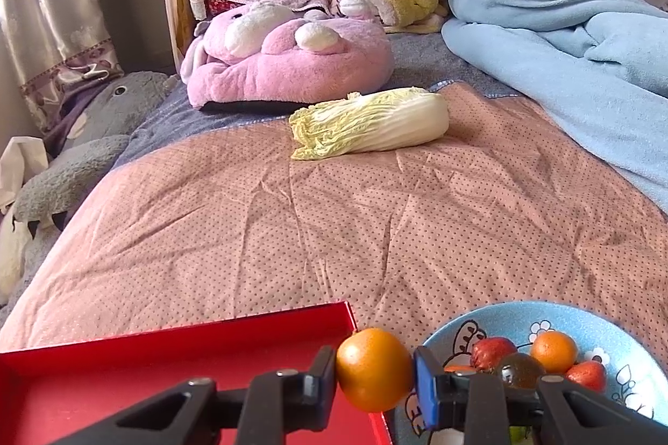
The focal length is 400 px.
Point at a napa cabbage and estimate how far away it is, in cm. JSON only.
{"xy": [369, 124], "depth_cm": 48.7}
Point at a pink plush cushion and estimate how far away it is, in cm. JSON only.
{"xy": [286, 62], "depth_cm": 55.3}
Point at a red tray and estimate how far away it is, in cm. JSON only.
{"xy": [98, 390], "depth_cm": 25.6}
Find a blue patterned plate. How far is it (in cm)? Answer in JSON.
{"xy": [635, 374], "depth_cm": 24.8}
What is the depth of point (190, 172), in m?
0.487
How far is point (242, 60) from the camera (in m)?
0.601
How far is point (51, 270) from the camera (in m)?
0.361
